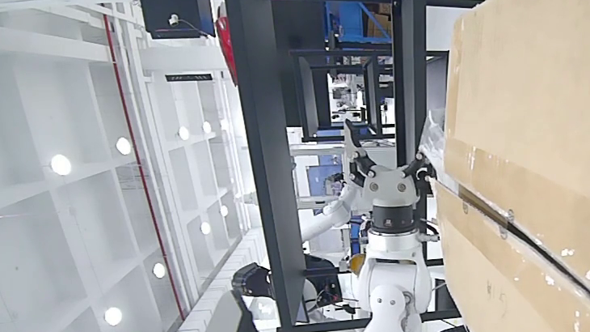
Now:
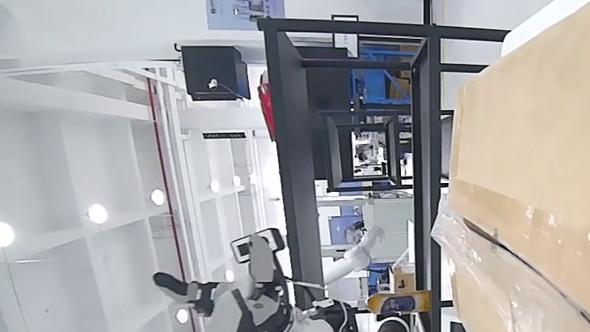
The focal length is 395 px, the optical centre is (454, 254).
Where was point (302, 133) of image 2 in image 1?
[270, 74]
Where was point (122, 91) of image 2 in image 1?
[77, 29]
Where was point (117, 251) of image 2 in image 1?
[85, 204]
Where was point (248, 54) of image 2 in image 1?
out of view
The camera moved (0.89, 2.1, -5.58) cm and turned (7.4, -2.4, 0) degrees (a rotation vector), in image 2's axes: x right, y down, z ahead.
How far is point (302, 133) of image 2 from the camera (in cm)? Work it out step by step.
In image 1: (270, 74)
Lens distortion: too large to triangulate
Depth ≈ 97.7 cm
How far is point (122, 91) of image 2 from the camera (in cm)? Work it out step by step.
In image 1: (77, 29)
Lens distortion: too large to triangulate
Depth ≈ 404.6 cm
